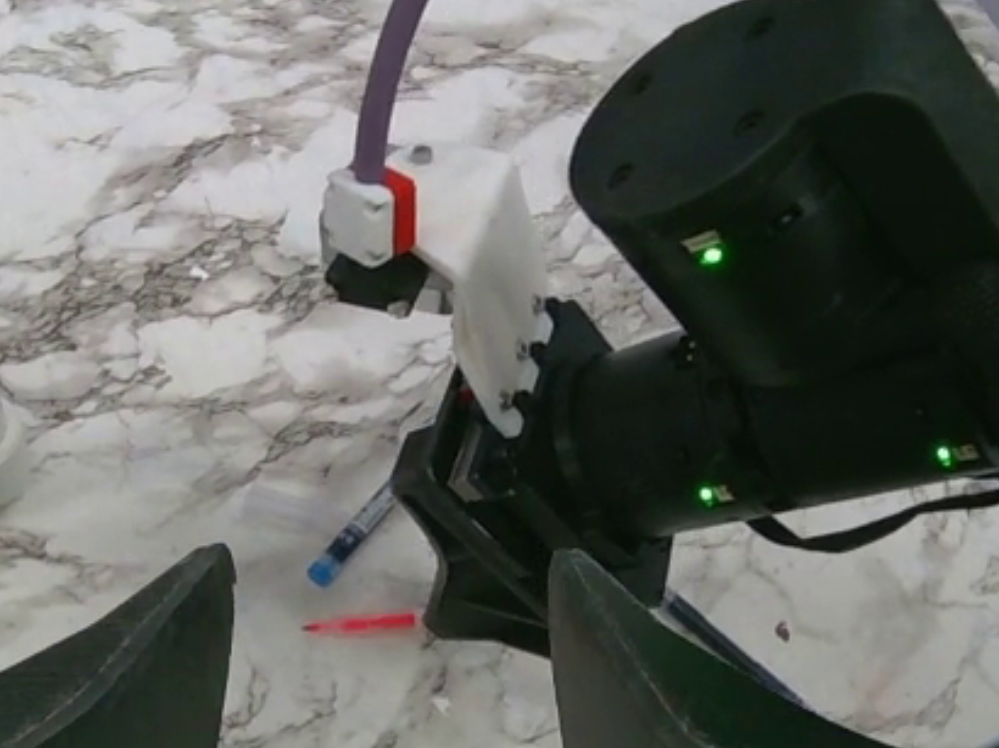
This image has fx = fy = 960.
The side offset from the fingertips to the blue pen at pixel column 332, row 554 works out to 1.4 inches to the left.
